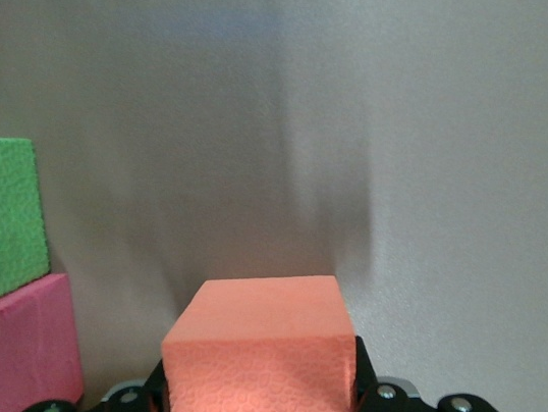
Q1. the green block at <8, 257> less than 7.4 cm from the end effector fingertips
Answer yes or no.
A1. no

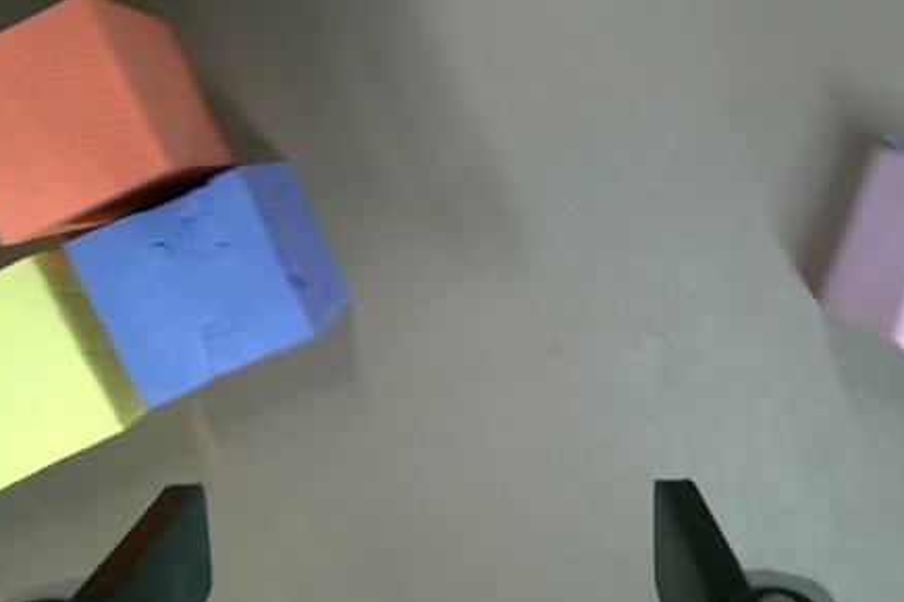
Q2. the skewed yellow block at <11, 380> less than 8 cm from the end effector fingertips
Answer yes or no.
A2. no

